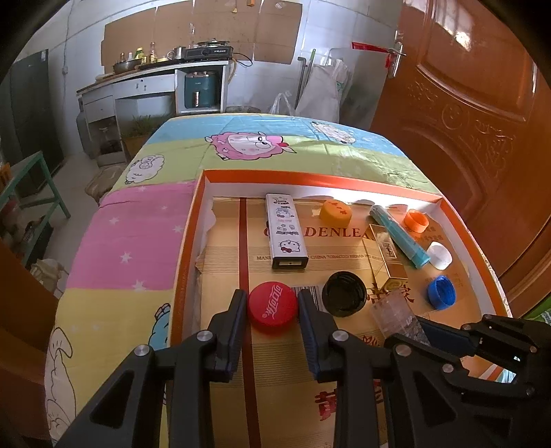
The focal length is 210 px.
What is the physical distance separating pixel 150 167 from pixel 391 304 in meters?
0.293

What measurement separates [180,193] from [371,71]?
153.9cm

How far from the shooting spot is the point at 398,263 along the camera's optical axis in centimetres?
13.9

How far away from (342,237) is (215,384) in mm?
152

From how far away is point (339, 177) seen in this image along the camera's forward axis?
19.2 cm

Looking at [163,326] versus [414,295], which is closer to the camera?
[163,326]

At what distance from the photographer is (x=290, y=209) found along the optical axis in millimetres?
177

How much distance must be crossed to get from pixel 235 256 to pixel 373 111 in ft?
4.657

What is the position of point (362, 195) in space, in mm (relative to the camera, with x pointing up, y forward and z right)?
(48, 207, 94)

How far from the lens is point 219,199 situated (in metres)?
0.193

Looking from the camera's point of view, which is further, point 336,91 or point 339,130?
point 336,91

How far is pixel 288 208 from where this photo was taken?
17.8 centimetres

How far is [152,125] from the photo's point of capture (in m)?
1.295

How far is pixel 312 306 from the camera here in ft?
0.333

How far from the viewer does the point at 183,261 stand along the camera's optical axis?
115 millimetres

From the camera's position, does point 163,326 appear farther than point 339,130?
No

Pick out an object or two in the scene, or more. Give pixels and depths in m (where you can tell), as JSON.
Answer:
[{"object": "teal appliance", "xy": [202, 90], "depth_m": 1.144}, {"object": "grey kitchen counter", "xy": [152, 82], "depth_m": 0.918}, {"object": "carved brown wooden door", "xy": [475, 113]}]

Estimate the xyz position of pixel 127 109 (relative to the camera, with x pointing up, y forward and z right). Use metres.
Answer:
(1.035, 1.121, -1.147)
